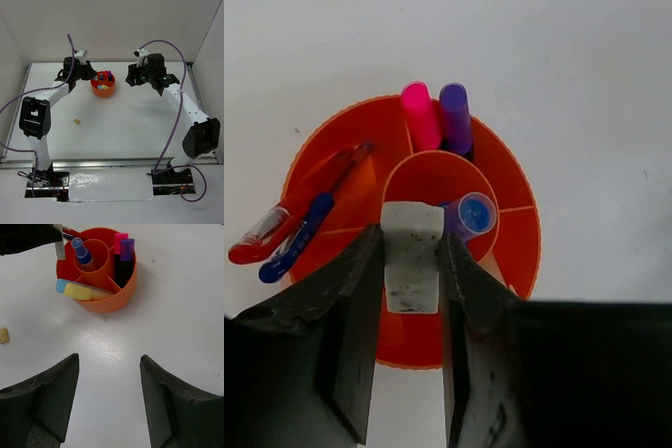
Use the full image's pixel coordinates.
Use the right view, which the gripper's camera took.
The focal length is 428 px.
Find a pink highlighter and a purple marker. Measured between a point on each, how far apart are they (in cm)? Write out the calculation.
Pink highlighter: at (420, 114), depth ≈ 22.8 cm
Purple marker: at (455, 114), depth ≈ 23.2 cm
Offset across the image ≈ 1.9 cm
Depth offset = 23.2 - 22.8 = 0.4 cm
Total distance = √(offset across the image² + depth offset²) = √(1.9² + 0.4²) = 1.9 cm
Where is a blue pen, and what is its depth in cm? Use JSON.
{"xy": [297, 242], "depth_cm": 17.9}
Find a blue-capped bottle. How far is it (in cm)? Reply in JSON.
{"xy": [473, 215], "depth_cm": 16.8}
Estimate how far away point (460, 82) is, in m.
0.384
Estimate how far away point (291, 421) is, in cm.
6.2
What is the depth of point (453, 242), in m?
0.129
